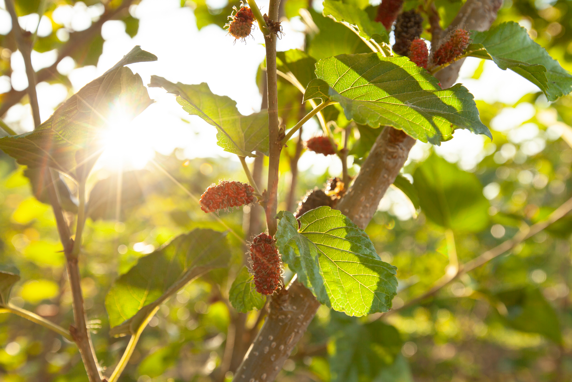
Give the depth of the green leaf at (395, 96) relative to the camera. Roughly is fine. Around 6 inches.
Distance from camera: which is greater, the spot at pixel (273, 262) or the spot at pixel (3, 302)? The spot at pixel (3, 302).
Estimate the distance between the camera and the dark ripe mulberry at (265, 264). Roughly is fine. Around 7 inches.
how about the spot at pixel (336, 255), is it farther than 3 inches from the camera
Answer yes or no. Yes.
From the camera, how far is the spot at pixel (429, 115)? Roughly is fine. Around 6 inches.
